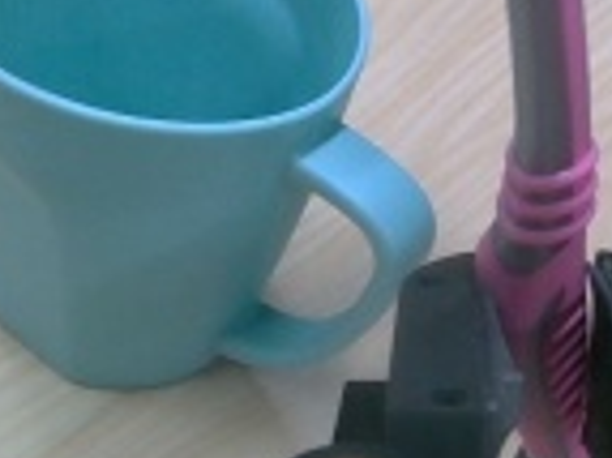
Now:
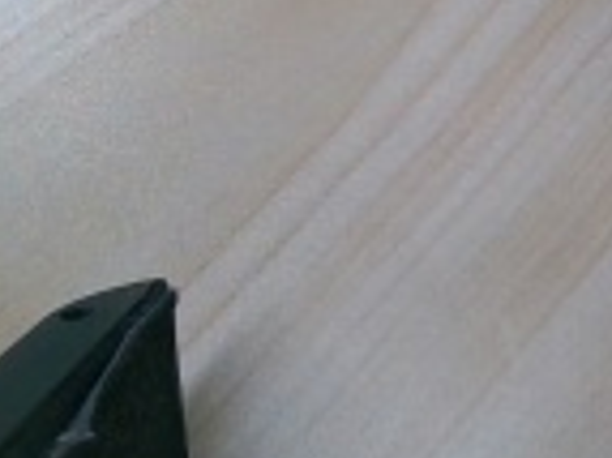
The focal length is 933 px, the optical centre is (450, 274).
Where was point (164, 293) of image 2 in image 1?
on the gripper
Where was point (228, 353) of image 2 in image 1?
out of view
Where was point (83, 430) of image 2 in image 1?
on the gripper
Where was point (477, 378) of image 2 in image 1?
out of view
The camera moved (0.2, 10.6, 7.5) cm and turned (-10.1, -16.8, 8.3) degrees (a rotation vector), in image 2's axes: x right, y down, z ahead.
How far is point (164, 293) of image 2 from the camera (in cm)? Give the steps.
Same point in image 1: it moves with the camera, so can't triangulate
Depth ≈ 8.5 cm
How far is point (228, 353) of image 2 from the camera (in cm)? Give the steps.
Same point in image 1: out of view, so can't triangulate
Depth ≈ 11.0 cm
